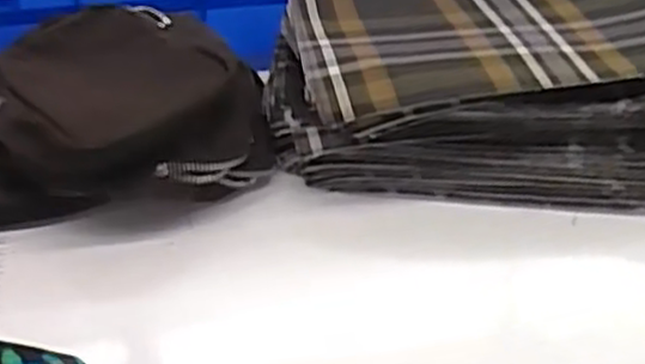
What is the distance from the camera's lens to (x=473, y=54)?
19.81 inches

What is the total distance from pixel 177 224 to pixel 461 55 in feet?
0.62

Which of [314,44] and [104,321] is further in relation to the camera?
[314,44]

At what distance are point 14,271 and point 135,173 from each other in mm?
79

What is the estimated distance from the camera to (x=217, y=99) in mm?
476

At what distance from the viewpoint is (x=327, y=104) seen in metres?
0.48

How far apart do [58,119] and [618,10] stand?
0.35m

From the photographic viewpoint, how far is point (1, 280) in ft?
1.43

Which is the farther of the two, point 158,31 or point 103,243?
point 158,31

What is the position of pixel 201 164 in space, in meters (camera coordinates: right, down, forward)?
(-0.066, -0.010, 0.466)

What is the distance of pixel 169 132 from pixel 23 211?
90 millimetres

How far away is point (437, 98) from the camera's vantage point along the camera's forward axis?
18.98 inches

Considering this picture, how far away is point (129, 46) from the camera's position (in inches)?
20.57

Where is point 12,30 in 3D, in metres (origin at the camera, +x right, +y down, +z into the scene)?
(-0.213, -0.104, 0.586)

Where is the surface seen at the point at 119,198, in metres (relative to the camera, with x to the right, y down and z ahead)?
(-0.110, 0.008, 0.464)

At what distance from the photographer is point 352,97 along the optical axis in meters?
0.48

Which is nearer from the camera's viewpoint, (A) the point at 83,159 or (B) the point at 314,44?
(A) the point at 83,159

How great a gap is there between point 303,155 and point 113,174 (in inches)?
4.39

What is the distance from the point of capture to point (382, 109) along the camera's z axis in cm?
47.9

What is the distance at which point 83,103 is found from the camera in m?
0.46

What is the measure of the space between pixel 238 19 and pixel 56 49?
5.97 inches
